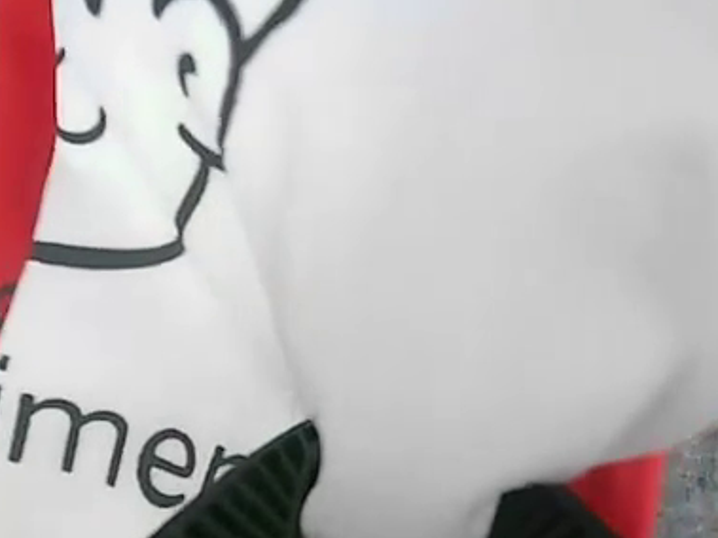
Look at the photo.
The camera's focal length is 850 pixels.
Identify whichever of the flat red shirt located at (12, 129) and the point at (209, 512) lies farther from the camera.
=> the flat red shirt located at (12, 129)
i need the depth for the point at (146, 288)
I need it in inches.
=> Approximately 6.1 inches.
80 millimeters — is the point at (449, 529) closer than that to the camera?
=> No.
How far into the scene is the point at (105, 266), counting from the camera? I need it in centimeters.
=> 15.8 centimeters from the camera.
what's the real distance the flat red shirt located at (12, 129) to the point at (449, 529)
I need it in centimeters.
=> Looks like 11.6 centimeters.
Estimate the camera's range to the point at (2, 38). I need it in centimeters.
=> Its depth is about 17.3 centimeters.
